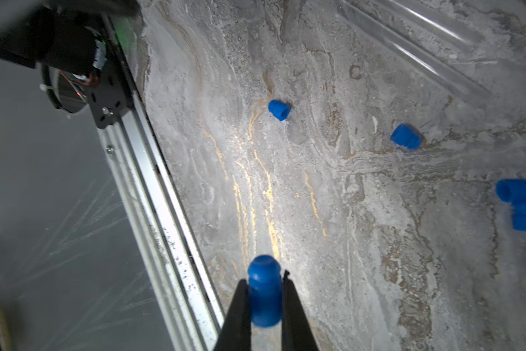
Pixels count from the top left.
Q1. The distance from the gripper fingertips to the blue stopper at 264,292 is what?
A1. 1.1 cm

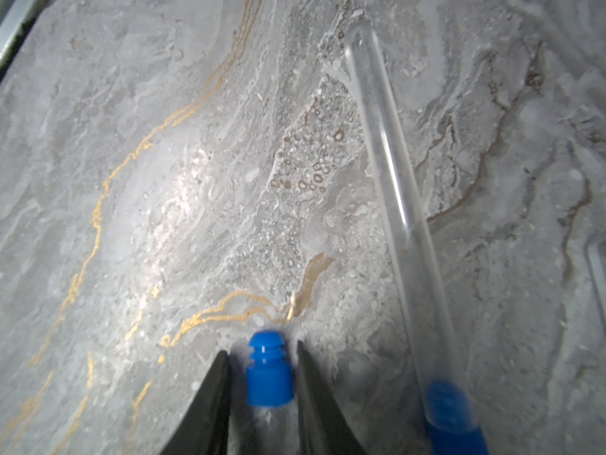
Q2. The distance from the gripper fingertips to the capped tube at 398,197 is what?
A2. 8.1 cm

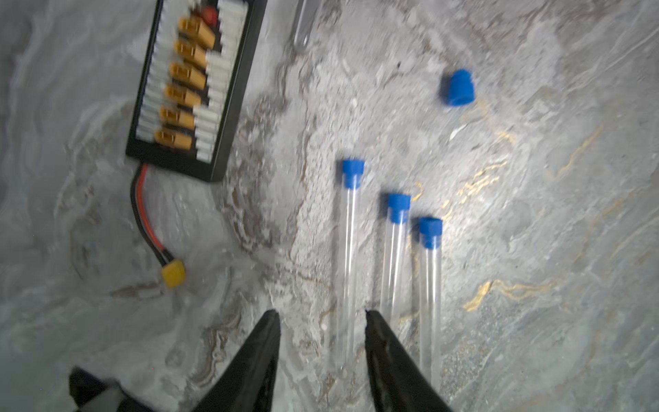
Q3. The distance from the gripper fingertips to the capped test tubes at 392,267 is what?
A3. 9.7 cm

